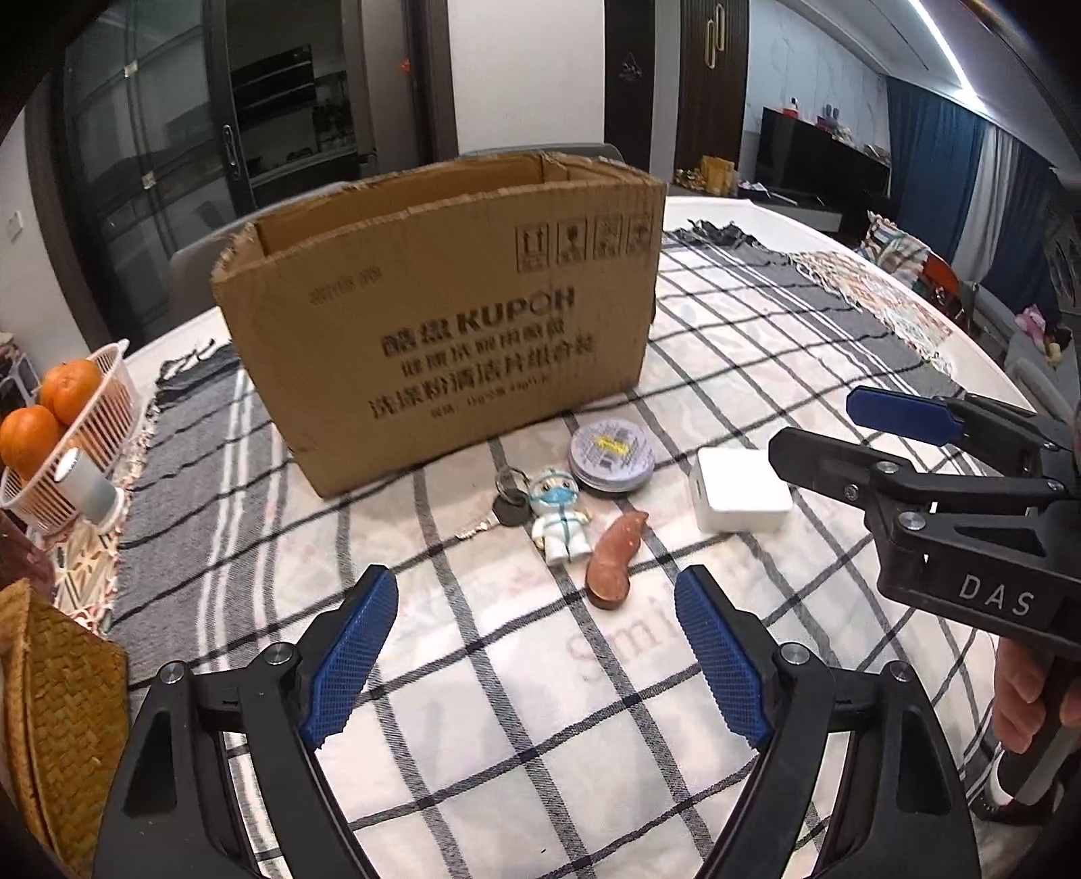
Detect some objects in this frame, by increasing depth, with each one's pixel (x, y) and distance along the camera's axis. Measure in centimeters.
1. brown cardboard box: [382, 324]; 17.4 cm
2. brown sausage-shaped object: [607, 579]; 19.0 cm
3. white figurine keychain: [558, 528]; 20.3 cm
4. white square box: [733, 490]; 20.7 cm
5. round tape roll: [609, 456]; 22.9 cm

